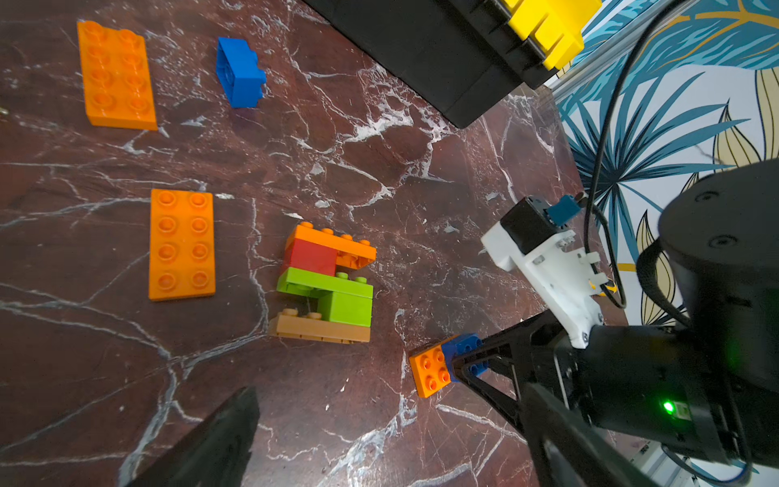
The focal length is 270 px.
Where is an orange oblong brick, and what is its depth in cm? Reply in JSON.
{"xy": [355, 252], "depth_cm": 20.8}
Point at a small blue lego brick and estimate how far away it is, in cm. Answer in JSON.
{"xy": [242, 78], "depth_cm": 20.0}
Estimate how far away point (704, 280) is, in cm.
9.9
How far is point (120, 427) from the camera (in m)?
0.14
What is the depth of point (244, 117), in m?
0.22
